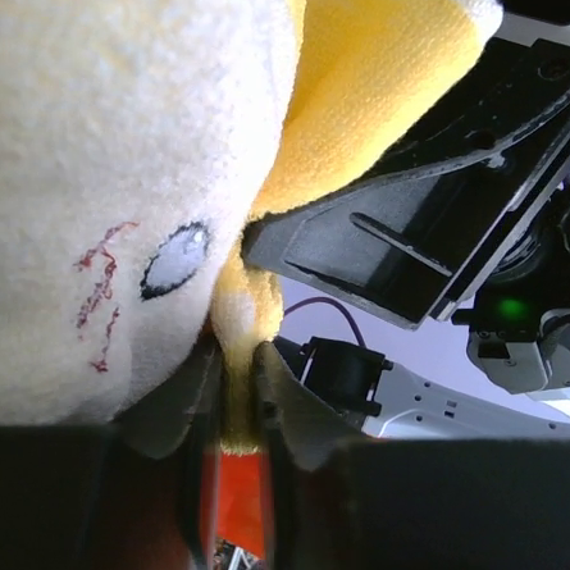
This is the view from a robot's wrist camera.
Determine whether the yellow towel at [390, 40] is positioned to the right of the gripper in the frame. Yes
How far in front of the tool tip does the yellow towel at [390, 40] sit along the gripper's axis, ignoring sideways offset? Around 2.1 centimetres
